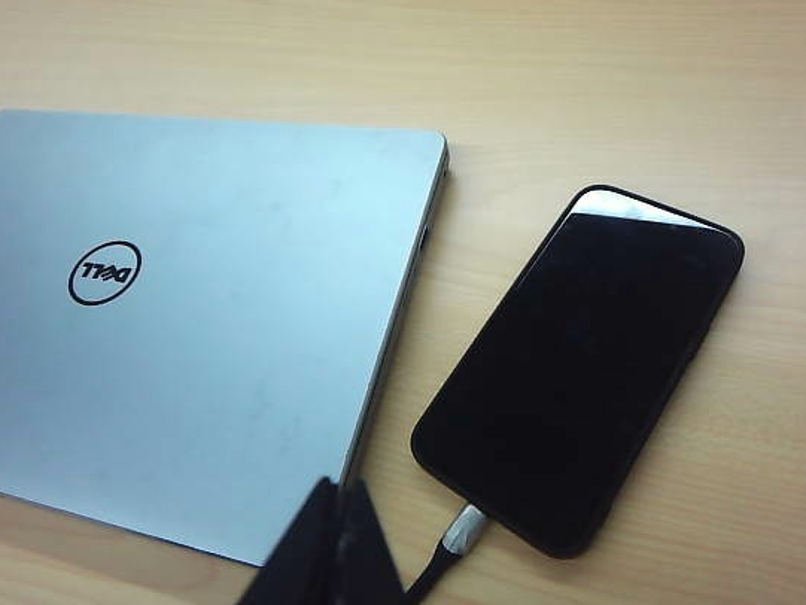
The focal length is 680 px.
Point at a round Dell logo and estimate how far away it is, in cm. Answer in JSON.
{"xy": [106, 270], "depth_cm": 35.9}
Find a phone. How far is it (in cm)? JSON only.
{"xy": [537, 426], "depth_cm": 27.3}
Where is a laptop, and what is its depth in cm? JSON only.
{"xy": [166, 295], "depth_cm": 34.0}
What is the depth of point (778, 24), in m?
0.393
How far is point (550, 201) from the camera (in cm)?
35.2
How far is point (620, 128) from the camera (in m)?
0.371
